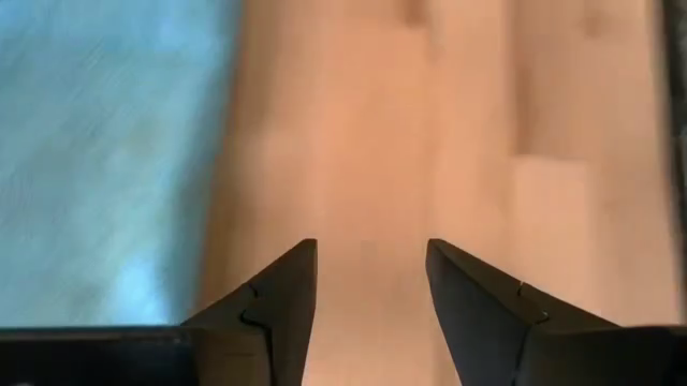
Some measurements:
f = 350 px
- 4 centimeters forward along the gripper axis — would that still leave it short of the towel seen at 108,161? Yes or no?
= no
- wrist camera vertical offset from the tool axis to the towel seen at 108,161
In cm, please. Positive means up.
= 2.5
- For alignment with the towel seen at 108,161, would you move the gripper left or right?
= left
